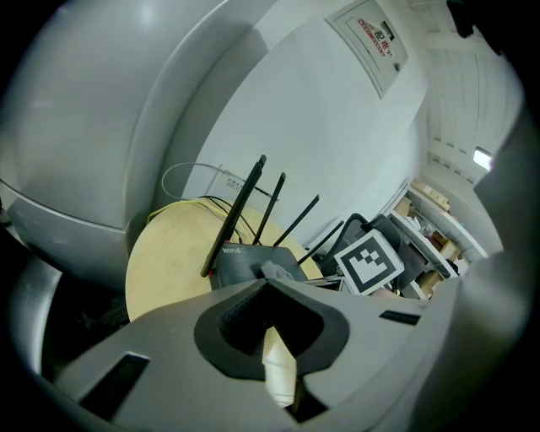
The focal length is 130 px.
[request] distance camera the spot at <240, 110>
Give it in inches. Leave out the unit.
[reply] 14.4
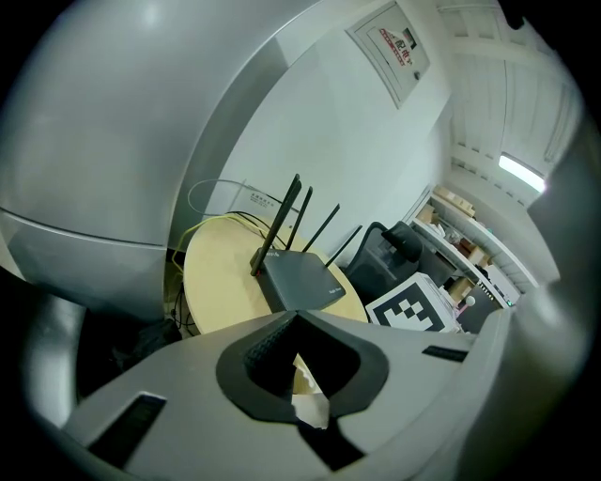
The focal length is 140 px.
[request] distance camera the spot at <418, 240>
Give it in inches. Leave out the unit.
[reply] 33.1
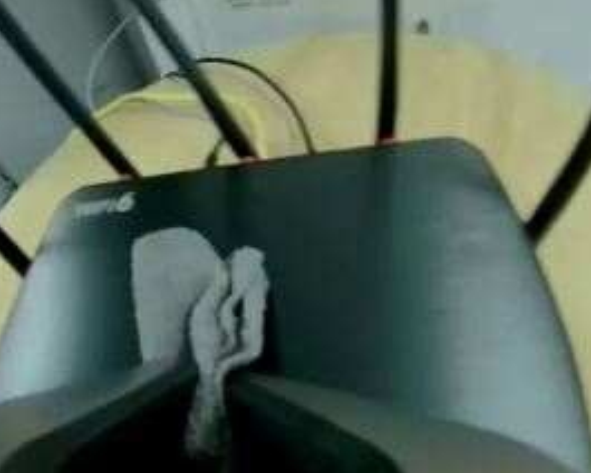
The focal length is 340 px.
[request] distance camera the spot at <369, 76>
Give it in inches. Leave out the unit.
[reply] 11.8
